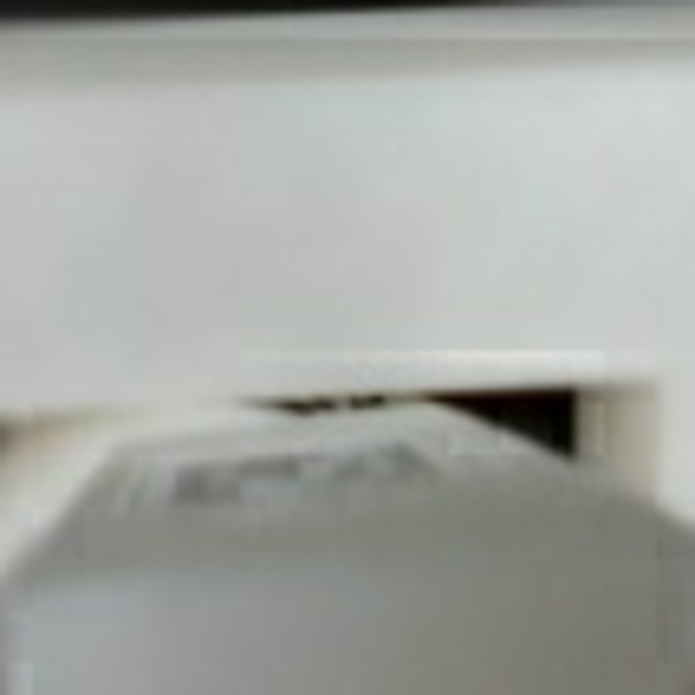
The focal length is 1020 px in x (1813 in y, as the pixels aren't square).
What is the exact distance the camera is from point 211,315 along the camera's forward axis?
0.112 metres

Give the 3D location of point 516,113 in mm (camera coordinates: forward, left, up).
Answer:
(111, -18, 14)

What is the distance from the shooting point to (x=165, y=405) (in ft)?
0.370

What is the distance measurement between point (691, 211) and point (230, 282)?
0.164ft

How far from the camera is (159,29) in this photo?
134 mm

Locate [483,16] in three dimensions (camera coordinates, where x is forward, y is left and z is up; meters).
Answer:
(0.138, -0.018, 0.025)

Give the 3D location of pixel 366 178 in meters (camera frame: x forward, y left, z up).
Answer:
(0.111, -0.002, 0.010)

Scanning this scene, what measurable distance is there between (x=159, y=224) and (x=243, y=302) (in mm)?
10

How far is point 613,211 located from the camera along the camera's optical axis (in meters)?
0.114

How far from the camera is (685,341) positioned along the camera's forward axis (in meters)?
0.117

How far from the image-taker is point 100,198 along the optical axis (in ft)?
0.355

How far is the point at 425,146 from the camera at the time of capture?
111 mm

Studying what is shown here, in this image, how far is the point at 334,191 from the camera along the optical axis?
0.363ft

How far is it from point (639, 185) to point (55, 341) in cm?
6.4

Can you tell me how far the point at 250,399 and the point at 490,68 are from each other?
33 mm

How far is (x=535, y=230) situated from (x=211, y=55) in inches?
1.49

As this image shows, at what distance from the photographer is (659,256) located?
11.5cm
